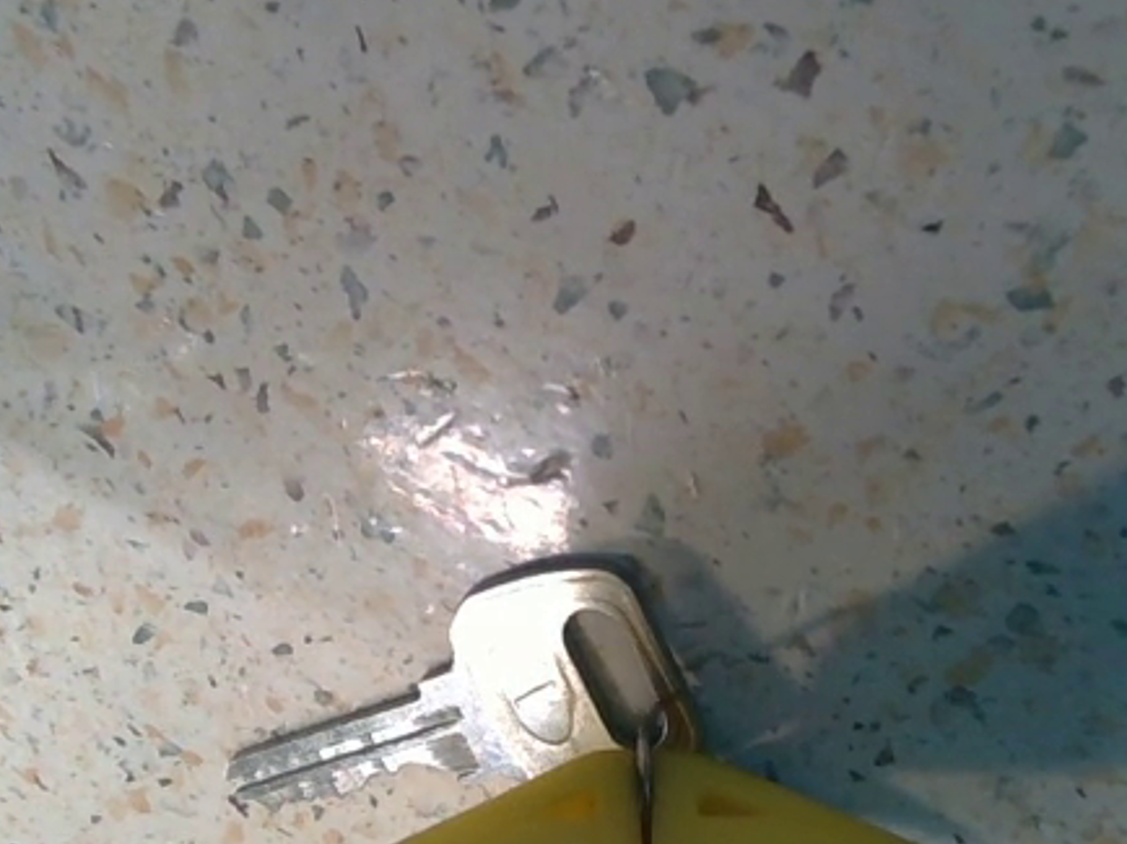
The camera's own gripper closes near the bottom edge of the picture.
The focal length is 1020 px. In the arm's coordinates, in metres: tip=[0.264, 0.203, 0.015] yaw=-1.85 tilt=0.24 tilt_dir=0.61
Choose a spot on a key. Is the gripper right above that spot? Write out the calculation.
Key: at (481, 710)
Going straight down, the gripper lands at: (661, 767)
Error right in the image ≈ -0.018 m
Error up in the image ≈ 0.005 m
Image right, in the arm's axes = (cos(yaw), sin(yaw)) = (cos(-1.85), sin(-1.85)) = (-0.276, -0.961)
Image up, in the arm's axes = (-sin(yaw), cos(yaw)) = (0.961, -0.276)
Move = error right × image right + error up × image up = -0.018 × (-0.276, -0.961) + 0.005 × (0.961, -0.276) = (0.010, 0.016) m
Goal = tip + move = (0.264, 0.203) + (0.010, 0.016) = (0.274, 0.219) m
Length of the move = √(0.010² + 0.016²) = 0.019 m
Lined up (within 0.02 m)? 0.019 < 0.02, so yes
